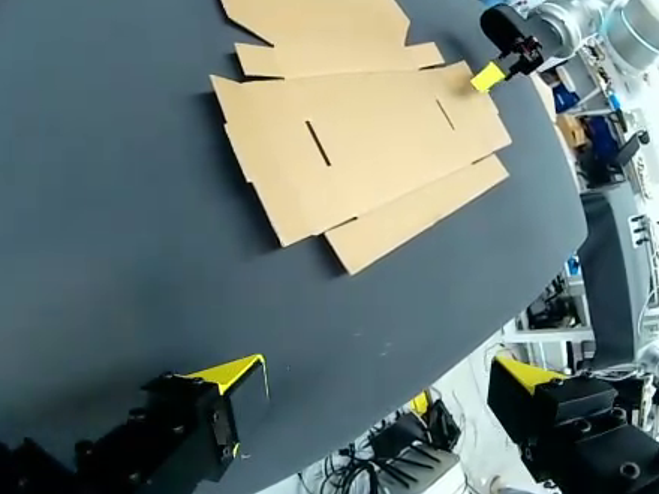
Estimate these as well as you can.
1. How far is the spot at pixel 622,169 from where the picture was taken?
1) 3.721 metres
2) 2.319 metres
2
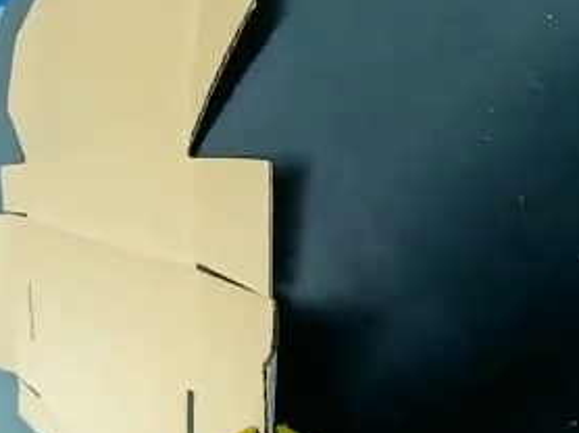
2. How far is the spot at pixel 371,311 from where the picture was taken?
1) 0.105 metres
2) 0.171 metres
1
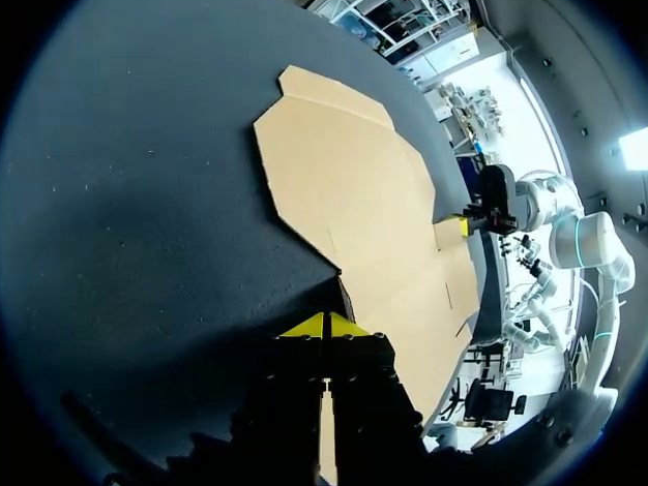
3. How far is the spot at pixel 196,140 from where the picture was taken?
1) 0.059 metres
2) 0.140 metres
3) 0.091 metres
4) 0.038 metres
3
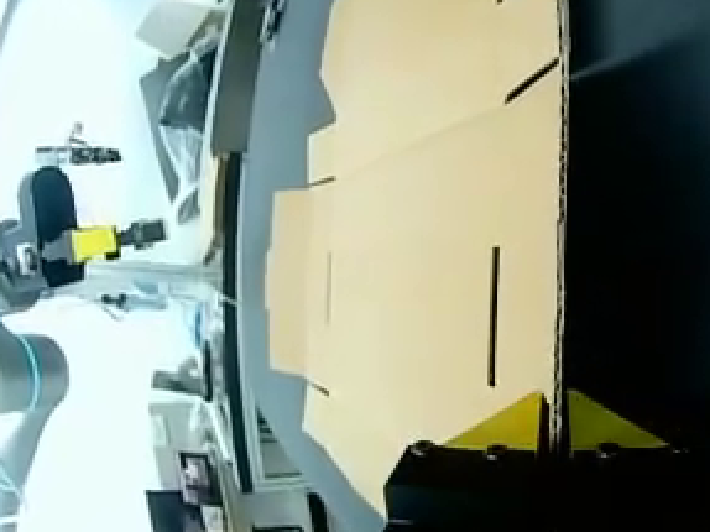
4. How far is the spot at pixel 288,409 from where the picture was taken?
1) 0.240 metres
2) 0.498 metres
2
